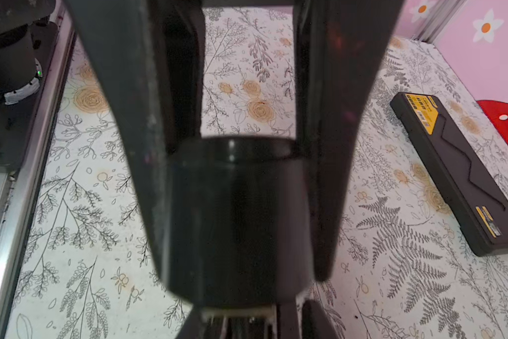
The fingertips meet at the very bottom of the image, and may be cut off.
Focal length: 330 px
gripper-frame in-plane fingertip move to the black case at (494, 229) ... right by 0.298m, down by 0.199m
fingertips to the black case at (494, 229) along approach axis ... 0.251m
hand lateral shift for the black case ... right by 0.298m
